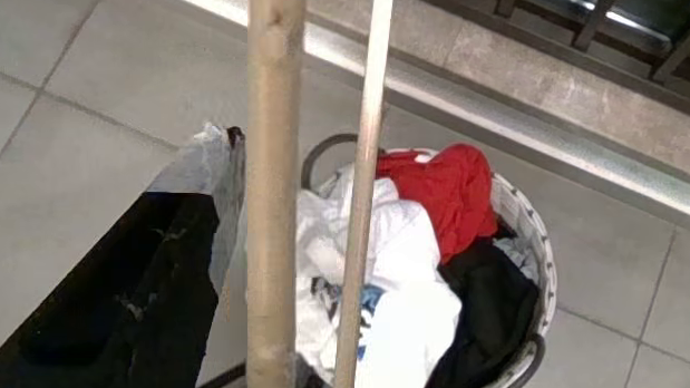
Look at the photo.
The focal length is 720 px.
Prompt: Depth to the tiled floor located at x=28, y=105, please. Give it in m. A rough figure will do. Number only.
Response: 1.43

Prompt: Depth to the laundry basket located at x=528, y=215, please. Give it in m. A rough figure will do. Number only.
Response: 1.00

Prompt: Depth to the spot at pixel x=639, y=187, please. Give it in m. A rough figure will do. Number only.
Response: 1.24

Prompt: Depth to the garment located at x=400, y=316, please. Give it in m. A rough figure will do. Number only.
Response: 0.94

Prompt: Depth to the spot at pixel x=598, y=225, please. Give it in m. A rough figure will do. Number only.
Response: 1.30

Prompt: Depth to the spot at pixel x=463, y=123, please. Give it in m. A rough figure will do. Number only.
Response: 1.33

